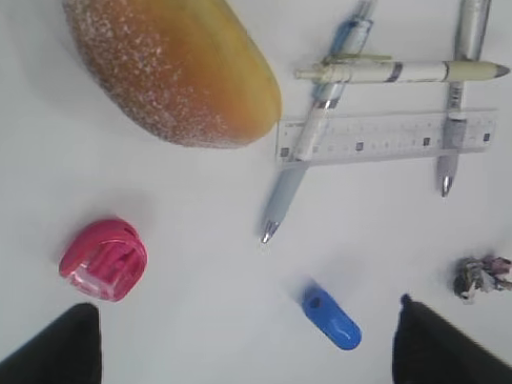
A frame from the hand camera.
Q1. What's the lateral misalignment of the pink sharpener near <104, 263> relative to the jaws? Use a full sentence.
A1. With respect to the gripper tips, the lateral displacement of the pink sharpener near <104, 263> is 72 mm to the left.

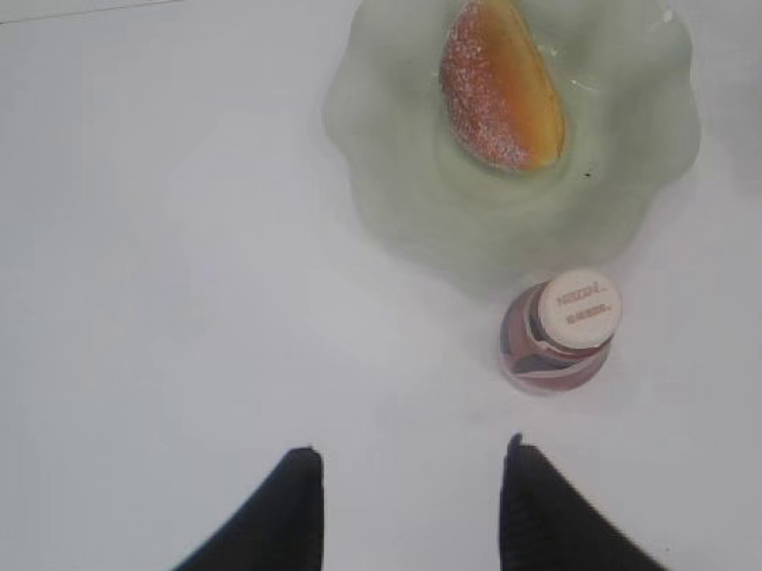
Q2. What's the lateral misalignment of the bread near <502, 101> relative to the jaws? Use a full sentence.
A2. With respect to the gripper tips, the lateral displacement of the bread near <502, 101> is 56 mm to the right.

